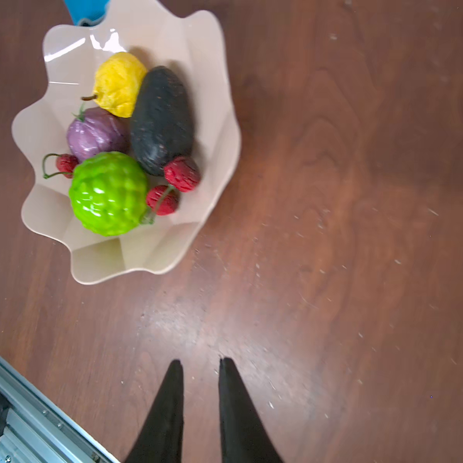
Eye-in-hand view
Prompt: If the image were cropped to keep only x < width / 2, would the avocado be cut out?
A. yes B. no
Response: B

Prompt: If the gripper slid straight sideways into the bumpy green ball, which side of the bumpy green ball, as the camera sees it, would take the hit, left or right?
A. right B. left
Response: A

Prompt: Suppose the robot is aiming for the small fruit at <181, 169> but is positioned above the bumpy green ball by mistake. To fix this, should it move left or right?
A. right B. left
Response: A

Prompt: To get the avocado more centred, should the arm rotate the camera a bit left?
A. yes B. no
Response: A

